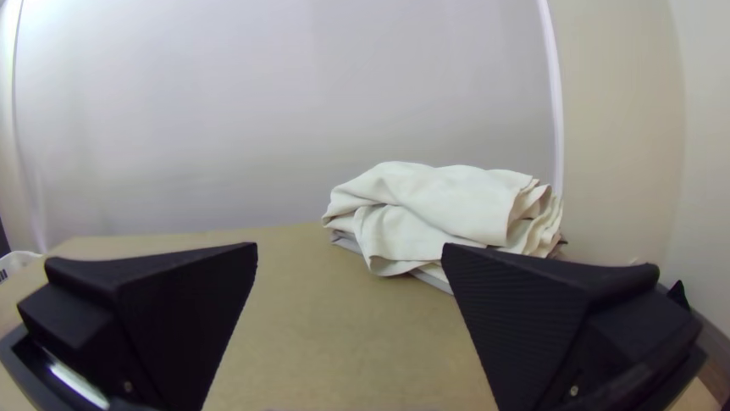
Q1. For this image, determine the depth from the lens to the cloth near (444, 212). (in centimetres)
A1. 31.2 cm

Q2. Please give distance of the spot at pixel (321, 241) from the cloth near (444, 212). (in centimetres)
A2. 24.0 cm

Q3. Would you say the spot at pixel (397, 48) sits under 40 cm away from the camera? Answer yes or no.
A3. no

